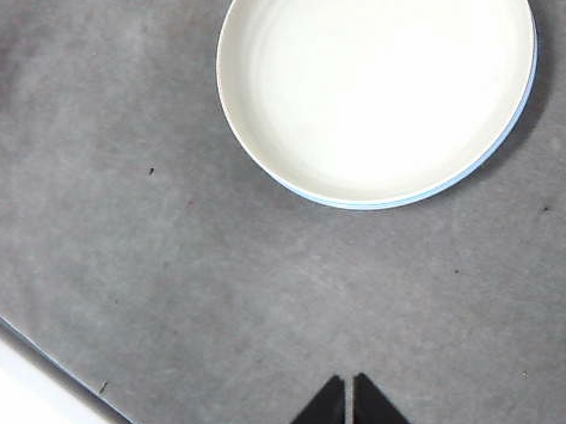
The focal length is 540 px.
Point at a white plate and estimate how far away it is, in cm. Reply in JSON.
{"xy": [375, 85], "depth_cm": 36.6}
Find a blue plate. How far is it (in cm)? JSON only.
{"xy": [522, 96], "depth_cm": 31.7}
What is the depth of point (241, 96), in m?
0.384
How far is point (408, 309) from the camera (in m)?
0.332
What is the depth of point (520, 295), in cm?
31.8
